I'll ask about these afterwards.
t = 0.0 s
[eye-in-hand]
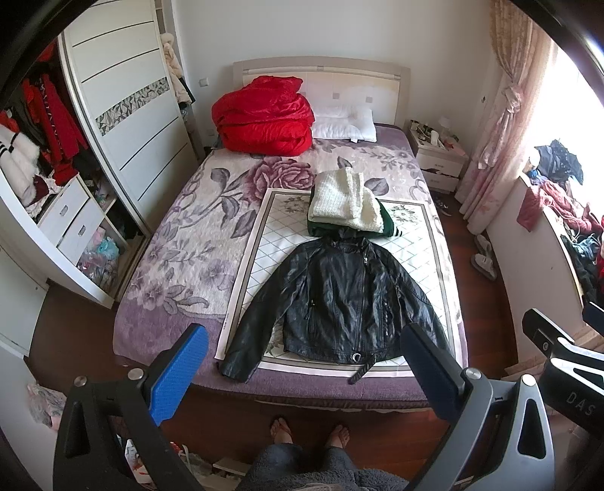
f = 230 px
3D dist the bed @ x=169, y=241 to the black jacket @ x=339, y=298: 0.986 meters
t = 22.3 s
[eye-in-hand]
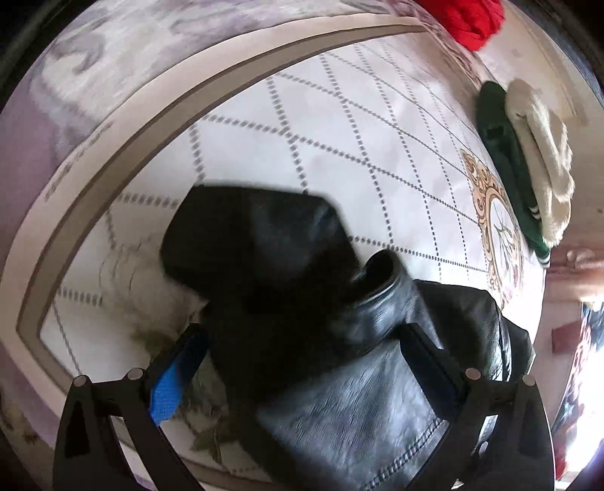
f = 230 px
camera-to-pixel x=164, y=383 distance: 0.063 meters
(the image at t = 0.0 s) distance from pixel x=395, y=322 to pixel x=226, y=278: 0.779 meters
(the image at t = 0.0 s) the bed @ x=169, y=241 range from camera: 1.177 meters
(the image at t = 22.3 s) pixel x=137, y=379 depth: 0.058 meters
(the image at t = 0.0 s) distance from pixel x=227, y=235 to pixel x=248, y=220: 0.144 meters
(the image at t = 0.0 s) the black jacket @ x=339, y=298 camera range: 0.949 meters
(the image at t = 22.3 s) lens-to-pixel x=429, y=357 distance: 0.076 meters
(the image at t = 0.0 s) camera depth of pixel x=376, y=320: 0.887 meters
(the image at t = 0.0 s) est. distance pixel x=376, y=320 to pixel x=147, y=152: 2.159 meters
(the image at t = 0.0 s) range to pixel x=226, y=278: 1.037 meters
